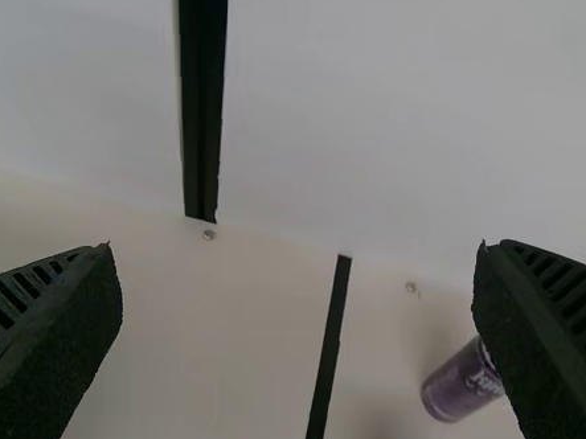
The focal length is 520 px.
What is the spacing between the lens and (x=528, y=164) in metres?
0.470

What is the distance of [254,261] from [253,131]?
179 mm

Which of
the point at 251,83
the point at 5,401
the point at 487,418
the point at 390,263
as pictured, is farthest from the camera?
the point at 390,263

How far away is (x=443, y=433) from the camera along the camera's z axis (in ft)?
1.778

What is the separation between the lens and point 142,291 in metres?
0.587

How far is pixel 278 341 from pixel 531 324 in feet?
1.673

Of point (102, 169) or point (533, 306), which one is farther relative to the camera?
point (102, 169)

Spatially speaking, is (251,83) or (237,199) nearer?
(251,83)

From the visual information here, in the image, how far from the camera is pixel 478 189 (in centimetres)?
50.9

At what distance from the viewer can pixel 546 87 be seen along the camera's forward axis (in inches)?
15.82

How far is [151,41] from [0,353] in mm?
415

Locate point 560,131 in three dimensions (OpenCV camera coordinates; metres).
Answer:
(0.231, -0.076, 0.432)

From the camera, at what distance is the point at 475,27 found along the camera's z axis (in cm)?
37.5

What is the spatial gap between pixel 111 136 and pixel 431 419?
45.5 cm

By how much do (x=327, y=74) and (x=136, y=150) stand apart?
0.240 meters

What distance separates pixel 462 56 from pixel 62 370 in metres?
0.383

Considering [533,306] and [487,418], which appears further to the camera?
[487,418]

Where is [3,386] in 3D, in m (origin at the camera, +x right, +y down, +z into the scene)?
(-0.040, 0.023, 0.075)

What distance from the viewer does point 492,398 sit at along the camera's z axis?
1.531 feet

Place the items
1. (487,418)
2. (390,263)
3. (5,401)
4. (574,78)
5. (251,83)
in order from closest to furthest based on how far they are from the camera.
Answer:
(5,401) → (574,78) → (251,83) → (487,418) → (390,263)

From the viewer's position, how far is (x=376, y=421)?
54.0 centimetres

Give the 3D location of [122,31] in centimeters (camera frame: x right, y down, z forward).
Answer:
(-14.3, -15.9, 44.9)

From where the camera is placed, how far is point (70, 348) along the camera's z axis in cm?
9.5
